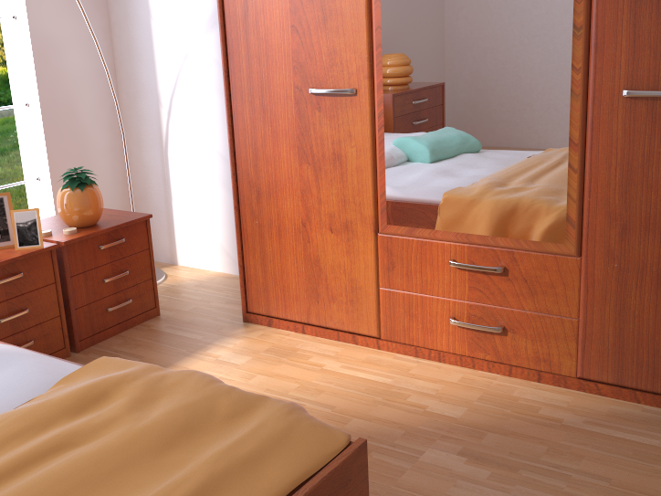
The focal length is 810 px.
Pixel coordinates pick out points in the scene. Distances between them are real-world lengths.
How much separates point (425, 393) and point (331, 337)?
54 centimetres

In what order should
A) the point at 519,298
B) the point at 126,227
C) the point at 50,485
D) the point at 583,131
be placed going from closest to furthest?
the point at 50,485, the point at 583,131, the point at 519,298, the point at 126,227

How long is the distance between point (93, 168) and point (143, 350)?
4.01 ft

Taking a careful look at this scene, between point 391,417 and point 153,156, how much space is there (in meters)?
2.04

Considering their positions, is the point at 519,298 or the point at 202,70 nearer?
the point at 519,298

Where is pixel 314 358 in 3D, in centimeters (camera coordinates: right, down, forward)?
(-6, 38, 282)

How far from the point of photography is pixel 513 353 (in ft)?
8.53

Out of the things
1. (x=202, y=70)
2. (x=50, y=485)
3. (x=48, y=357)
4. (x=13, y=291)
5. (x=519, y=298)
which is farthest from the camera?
(x=202, y=70)

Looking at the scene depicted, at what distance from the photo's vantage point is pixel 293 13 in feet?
8.86

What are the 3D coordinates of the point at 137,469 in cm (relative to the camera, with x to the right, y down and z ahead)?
(-37, 43, 156)

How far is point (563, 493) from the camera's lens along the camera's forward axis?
78.3 inches

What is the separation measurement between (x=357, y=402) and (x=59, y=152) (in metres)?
1.97

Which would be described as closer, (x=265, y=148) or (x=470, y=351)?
(x=470, y=351)

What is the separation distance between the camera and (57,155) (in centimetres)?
363

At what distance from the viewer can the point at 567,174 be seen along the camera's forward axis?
7.68 feet

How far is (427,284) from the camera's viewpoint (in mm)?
2703

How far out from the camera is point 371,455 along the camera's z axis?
2.19 m

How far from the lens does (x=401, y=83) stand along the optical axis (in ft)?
8.37

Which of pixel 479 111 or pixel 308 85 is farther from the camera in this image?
pixel 308 85

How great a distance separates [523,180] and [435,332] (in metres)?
0.62

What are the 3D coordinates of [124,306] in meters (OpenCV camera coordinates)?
(-0.80, 0.23, 3.14)

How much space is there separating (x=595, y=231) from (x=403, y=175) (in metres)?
0.62

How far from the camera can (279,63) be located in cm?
278
